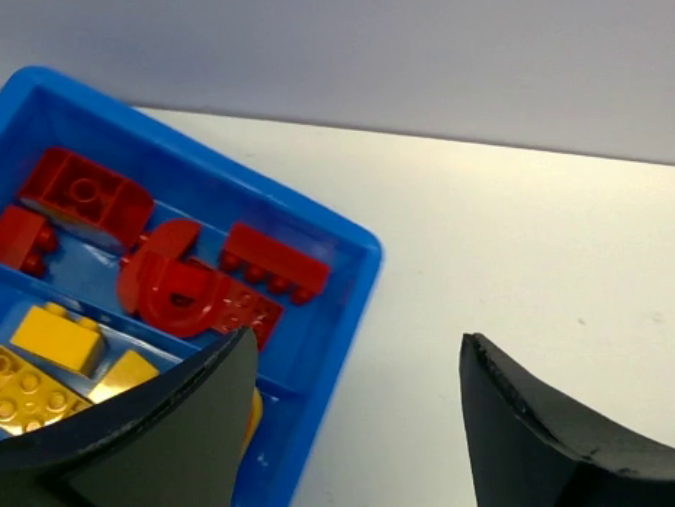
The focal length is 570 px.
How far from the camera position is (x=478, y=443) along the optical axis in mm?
117

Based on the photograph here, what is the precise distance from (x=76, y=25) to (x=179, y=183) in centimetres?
9.5

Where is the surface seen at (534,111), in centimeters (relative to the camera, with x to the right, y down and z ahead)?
(14.6, -10.5, 41.4)

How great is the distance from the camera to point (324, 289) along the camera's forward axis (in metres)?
0.357

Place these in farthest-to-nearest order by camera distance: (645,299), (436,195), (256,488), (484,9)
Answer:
(645,299)
(436,195)
(484,9)
(256,488)

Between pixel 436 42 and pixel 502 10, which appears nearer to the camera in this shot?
pixel 502 10

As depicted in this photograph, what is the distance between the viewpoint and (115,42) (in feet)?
1.060

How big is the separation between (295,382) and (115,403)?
0.232m

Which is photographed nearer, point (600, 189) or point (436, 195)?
point (436, 195)

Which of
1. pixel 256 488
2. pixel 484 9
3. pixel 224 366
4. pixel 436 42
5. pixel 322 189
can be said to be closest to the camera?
pixel 224 366

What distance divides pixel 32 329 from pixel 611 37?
1.145ft

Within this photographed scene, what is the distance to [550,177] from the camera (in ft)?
1.543

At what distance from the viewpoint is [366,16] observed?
308 mm

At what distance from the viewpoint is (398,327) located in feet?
1.293

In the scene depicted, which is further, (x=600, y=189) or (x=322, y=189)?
(x=600, y=189)

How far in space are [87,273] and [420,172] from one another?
23.9 centimetres

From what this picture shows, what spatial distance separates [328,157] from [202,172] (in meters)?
0.133

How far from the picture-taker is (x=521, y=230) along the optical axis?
44.7 centimetres

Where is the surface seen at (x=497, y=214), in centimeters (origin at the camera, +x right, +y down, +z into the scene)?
(12.7, -3.1, 44.4)

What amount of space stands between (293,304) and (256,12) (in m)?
0.171

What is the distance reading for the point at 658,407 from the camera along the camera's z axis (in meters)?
0.444

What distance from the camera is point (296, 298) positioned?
35.2 cm

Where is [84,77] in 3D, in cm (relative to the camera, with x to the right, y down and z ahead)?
(-15.1, -10.5, 35.4)
